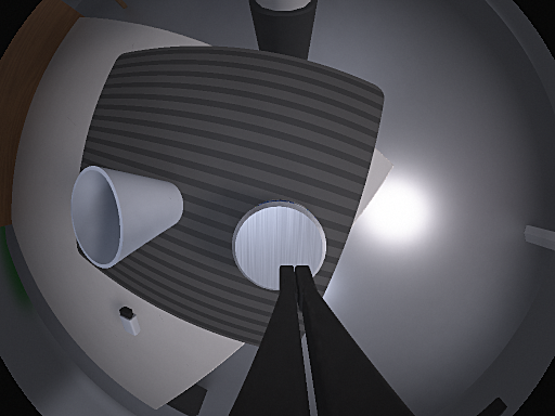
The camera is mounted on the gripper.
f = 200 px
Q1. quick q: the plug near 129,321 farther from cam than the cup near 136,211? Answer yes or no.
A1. yes

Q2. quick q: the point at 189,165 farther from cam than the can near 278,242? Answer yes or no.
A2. yes

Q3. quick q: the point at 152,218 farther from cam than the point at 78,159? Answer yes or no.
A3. no

